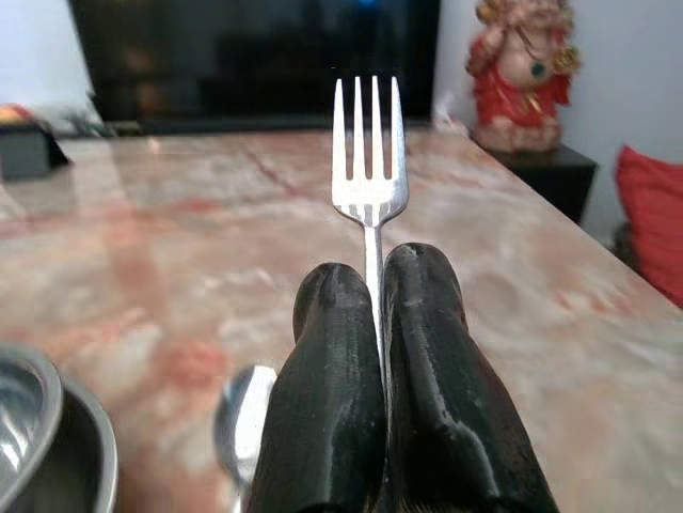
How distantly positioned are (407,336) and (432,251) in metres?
0.04

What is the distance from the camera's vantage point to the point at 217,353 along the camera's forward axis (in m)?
0.28

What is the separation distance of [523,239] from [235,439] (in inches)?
12.80

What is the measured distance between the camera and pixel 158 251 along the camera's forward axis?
410mm

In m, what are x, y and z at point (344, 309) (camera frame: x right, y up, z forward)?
(0.000, -0.010, 0.080)

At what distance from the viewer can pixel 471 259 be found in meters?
0.38

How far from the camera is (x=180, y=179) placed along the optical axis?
1.966 ft

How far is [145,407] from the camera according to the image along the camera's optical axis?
24.1cm

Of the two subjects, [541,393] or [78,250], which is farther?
[78,250]

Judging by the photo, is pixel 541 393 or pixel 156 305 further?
pixel 156 305

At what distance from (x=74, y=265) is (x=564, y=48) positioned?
4.385ft

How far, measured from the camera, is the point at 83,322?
31.3 cm

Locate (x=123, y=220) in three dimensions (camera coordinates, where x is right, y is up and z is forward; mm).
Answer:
(-245, 40, 476)

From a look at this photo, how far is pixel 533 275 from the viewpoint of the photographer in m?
0.36

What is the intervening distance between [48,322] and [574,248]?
0.44 meters

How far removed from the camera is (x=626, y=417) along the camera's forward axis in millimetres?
231

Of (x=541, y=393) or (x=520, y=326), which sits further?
(x=520, y=326)
